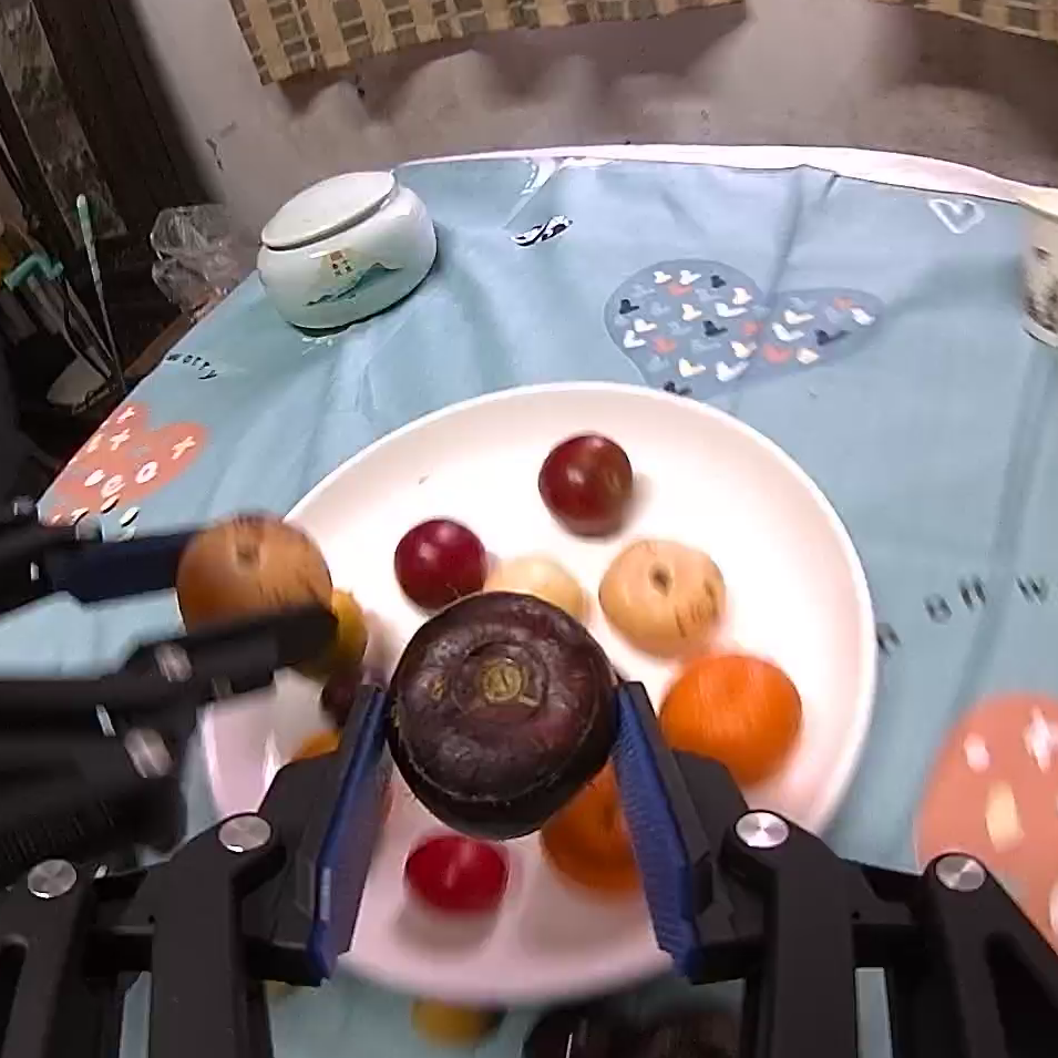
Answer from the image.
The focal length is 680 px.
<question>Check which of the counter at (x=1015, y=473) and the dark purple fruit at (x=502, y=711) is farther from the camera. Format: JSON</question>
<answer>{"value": "counter"}</answer>
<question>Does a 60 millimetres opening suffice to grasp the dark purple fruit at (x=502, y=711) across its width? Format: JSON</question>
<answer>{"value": true}</answer>
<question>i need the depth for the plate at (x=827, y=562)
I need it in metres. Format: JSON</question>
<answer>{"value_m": 0.223}</answer>
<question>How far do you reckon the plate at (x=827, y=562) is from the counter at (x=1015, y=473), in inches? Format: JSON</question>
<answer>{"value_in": 5.1}</answer>
